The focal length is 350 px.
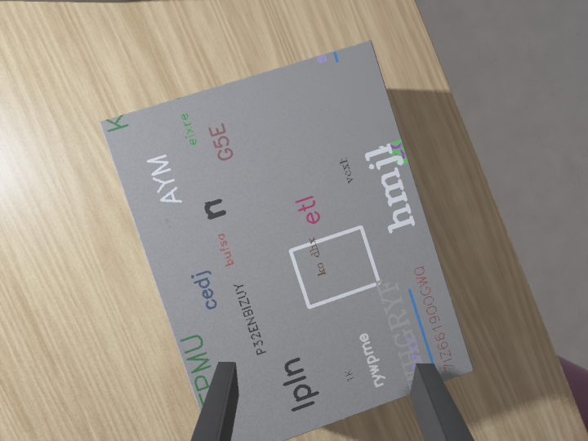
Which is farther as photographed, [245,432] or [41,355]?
[41,355]

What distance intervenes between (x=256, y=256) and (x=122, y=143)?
8.6 centimetres

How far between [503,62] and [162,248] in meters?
1.129

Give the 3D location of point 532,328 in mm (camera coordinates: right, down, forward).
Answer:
(177, 80, 256)

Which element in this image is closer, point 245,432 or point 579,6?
point 245,432

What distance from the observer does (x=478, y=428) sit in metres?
0.255

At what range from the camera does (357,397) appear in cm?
17.9

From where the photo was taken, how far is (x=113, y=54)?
0.232m

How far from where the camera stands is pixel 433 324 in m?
0.182

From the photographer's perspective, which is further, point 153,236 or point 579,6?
point 579,6

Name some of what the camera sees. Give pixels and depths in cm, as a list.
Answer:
- box [290, 242]: 17.5 cm

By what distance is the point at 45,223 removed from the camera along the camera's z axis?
0.758ft

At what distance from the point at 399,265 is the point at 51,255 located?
224 millimetres

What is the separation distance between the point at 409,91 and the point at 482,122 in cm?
86.9

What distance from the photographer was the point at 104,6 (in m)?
0.231

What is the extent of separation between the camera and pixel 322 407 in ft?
0.585

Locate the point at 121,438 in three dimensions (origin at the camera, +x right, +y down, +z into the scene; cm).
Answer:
(-11.9, 15.0, 23.7)

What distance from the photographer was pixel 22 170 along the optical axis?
229 mm
